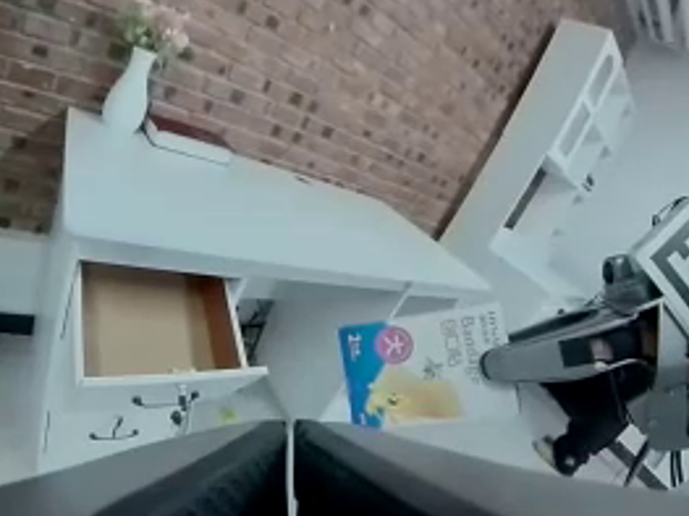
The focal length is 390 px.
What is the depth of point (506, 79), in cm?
186.7
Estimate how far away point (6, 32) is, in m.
0.792
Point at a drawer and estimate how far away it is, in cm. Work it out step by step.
Location: (153, 336)
Endpoints: (72, 338), (237, 326)
Apparent span = √((237 - 72)² + (338 - 326)²) = 165 px
Physical span ≈ 31.3 cm
Depth = focal length × physical span / apparent span = 390 × 31.3 / 165 = 74.0 cm
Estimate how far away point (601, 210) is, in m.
2.465
